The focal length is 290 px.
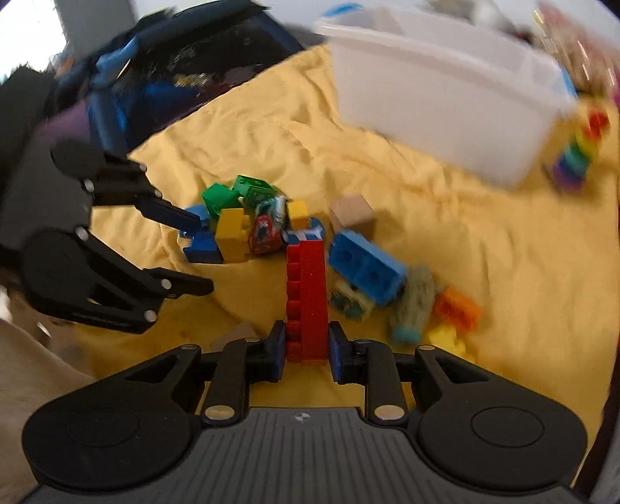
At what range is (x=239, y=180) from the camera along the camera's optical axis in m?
0.240

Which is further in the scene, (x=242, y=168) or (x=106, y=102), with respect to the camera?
(x=106, y=102)

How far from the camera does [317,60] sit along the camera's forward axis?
1.399ft

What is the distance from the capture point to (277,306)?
204 mm

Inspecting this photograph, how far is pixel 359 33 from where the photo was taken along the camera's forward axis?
20.1 cm

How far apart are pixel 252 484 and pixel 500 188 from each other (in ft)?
1.066

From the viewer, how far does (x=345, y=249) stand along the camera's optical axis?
0.611 feet

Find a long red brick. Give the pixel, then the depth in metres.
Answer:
[306, 295], 0.133 metres

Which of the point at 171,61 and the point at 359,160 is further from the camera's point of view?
the point at 171,61

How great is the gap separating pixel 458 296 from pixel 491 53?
0.321 meters

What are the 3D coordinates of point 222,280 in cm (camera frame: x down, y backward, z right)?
(1.4, -22.1, -6.7)

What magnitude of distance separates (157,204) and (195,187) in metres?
0.084

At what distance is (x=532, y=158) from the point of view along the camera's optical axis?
0.203 meters

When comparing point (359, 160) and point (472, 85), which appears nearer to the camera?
point (472, 85)

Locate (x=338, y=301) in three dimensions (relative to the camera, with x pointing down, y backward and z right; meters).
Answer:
(0.026, -0.191, 0.021)

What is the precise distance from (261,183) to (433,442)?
0.801 feet

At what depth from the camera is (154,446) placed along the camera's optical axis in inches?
1.68

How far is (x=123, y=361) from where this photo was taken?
0.178 metres
